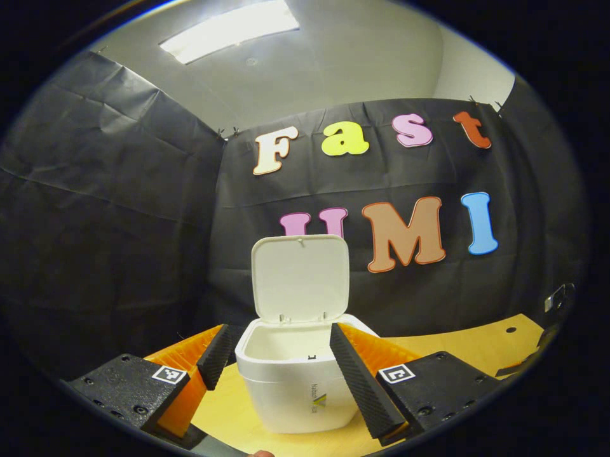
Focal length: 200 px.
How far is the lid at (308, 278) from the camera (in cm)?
37.5
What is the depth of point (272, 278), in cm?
36.3
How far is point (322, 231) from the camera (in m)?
0.81
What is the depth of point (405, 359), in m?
0.07
